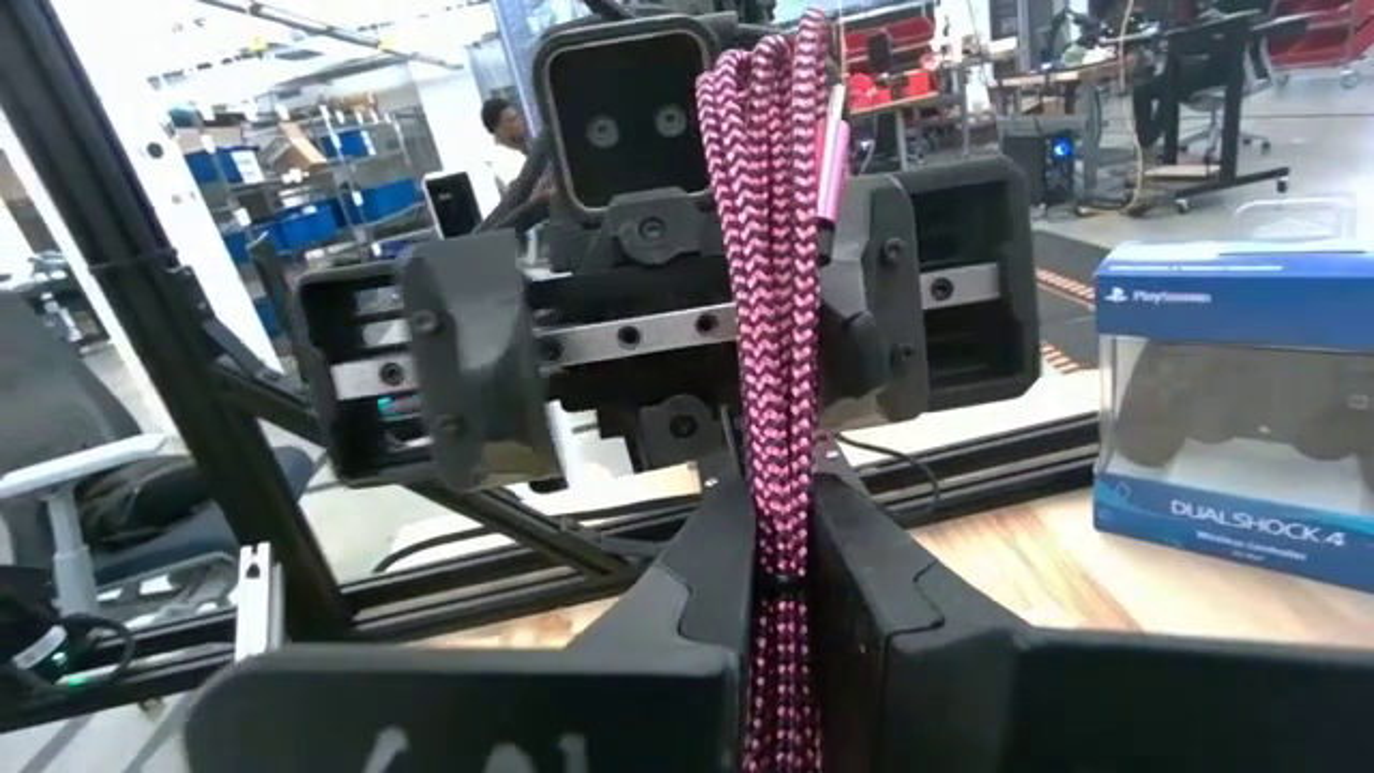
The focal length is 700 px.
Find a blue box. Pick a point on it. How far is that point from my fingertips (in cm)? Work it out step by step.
Where the fingertips would meet: at (762, 508), depth: about 10.9 cm
Blue box: at (1233, 321), depth: about 36.6 cm
Forward = object depth - fingertip depth = 36.6 - 10.9 = 25.7 cm
Right of the fingertips: about 27.7 cm
Down from the fingertips: about -5.5 cm
Total distance = sqrt(forward^2 + right^2 + down^2) = sqrt(25.7^2 + 27.7^2 + (-5.5)^2) = 38.2 cm
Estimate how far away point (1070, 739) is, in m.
0.038
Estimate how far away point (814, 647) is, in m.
0.086
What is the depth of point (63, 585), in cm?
127.5
